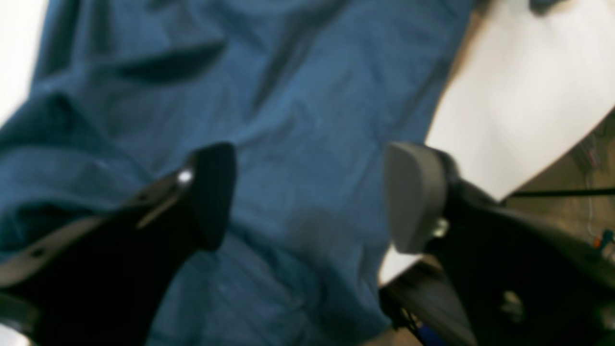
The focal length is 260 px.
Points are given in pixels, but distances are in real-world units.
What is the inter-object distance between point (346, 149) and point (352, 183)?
0.029 meters

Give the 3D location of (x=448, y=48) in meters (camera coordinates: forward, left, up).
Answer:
(0.227, -0.119, 0.111)

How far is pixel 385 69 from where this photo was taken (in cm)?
22.2

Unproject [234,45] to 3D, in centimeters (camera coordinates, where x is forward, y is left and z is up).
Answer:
(20.6, 6.2, 10.3)

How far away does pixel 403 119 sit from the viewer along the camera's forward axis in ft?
0.744

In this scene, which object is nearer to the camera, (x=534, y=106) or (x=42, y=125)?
(x=42, y=125)

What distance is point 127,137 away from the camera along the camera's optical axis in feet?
0.618

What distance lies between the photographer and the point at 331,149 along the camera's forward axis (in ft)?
0.705

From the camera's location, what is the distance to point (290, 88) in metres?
0.210

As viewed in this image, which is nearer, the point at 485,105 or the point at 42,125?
the point at 42,125

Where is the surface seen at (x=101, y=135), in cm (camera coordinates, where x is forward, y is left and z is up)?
(18.3, 15.0, 2.8)

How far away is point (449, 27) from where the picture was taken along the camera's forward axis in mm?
226

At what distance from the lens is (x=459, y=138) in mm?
237

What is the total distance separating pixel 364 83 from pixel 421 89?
51 mm

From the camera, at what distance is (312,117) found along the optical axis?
21.2cm

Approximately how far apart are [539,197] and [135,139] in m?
1.043

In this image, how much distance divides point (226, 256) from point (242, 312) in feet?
0.143

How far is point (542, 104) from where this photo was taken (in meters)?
0.239

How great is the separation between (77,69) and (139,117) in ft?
0.174

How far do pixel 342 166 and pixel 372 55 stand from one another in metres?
0.098
